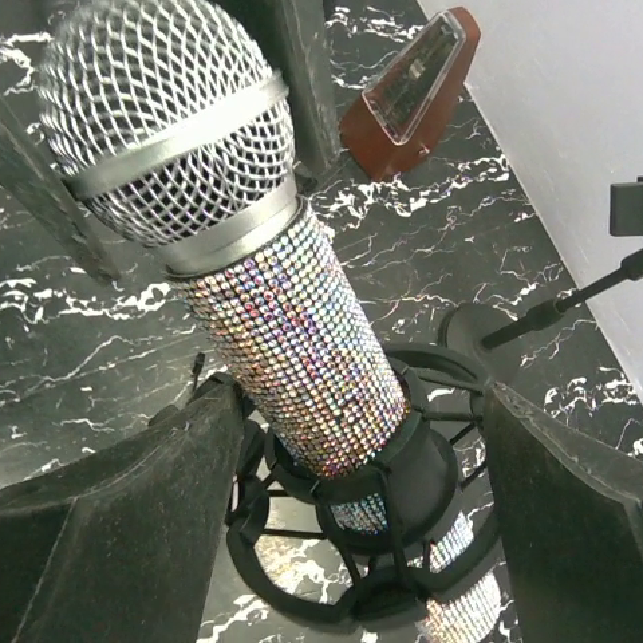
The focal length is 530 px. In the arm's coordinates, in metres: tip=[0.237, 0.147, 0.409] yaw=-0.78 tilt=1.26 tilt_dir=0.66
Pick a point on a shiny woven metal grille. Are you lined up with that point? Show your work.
Shiny woven metal grille: pixel (129, 67)
Going straight down, the gripper lands at: (361, 396)
Offset right in the image ≈ -0.066 m
Offset up in the image ≈ 0.040 m
Image right, in the arm's axes = (cos(yaw), sin(yaw)) = (cos(-0.78), sin(-0.78)) = (0.711, -0.703)
Image up, in the arm's axes = (-sin(yaw), cos(yaw)) = (0.703, 0.711)
Move = offset right × image right + offset up × image up = -0.066 × (0.711, -0.703) + 0.040 × (0.703, 0.711) = (-0.019, 0.075) m
Target = tip + move = (0.237, 0.147) + (-0.019, 0.075) = (0.218, 0.222) m
Length of the move = √((-0.019)² + 0.075²) = 0.077 m
Lined up (within 0.02 m)? 0.077 ≥ 0.02, so no
